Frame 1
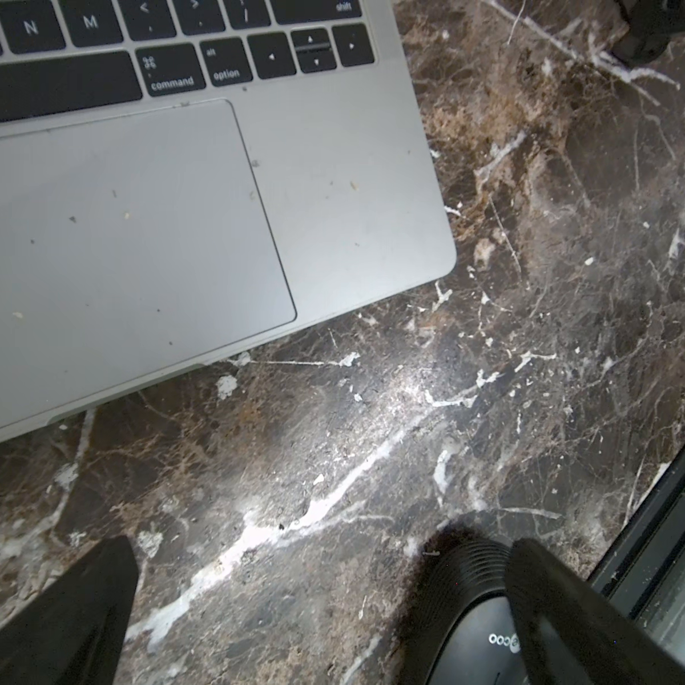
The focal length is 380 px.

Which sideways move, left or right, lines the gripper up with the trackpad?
left
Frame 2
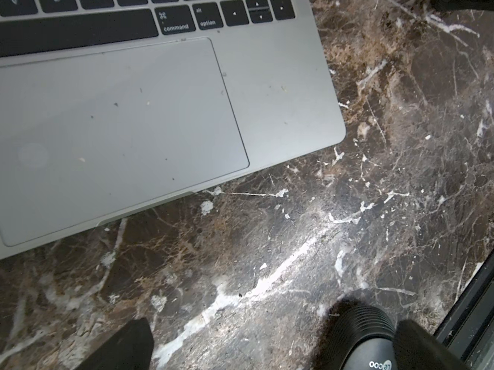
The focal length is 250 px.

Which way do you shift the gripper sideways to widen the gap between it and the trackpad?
right
